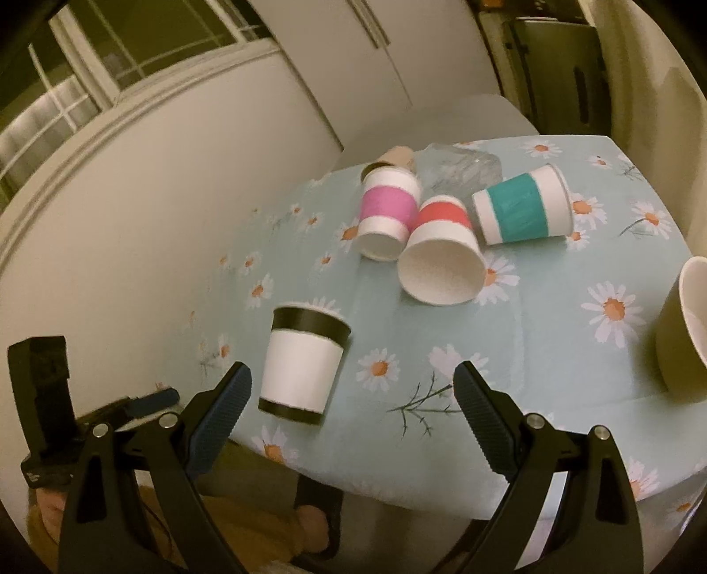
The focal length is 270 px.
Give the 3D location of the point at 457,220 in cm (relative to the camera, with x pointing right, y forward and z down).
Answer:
(9.0, 21.1, -6.2)

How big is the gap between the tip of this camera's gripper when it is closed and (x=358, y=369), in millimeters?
113

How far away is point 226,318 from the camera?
389 mm

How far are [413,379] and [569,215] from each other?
198 millimetres

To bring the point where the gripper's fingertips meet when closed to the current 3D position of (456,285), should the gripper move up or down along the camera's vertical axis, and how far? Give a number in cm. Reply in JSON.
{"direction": "up", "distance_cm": 4.3}

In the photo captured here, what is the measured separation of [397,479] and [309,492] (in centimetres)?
47.6

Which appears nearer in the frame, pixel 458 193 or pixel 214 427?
pixel 214 427

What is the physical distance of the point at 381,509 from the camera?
455 mm

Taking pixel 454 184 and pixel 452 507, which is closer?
pixel 452 507

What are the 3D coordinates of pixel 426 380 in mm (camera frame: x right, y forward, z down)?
(61, 203, 70)

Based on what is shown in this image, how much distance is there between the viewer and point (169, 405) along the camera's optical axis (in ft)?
0.654

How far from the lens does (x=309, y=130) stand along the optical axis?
4.313 ft

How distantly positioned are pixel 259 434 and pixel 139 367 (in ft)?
2.032

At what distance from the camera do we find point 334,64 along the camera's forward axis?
107.7cm

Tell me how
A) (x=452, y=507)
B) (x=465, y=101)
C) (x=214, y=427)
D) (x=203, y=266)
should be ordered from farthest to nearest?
(x=203, y=266) → (x=465, y=101) → (x=452, y=507) → (x=214, y=427)

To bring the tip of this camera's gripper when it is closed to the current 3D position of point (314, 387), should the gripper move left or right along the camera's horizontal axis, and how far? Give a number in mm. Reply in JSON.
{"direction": "left", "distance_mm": 30}

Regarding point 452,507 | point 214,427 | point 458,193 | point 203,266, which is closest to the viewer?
point 214,427

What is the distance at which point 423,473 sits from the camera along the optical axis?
158 mm

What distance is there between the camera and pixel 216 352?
35.1cm

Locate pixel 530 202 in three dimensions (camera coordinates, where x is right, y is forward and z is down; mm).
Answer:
(155, 187, -78)

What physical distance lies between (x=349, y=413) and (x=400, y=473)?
7.0cm

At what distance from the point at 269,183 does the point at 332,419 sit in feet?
3.587

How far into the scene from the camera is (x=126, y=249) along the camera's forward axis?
564 millimetres

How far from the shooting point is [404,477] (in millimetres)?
161

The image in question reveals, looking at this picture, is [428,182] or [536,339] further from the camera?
[428,182]

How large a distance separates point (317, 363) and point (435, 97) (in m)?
1.496

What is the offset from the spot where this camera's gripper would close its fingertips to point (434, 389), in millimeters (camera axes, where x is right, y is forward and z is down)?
(64, 66, 38)
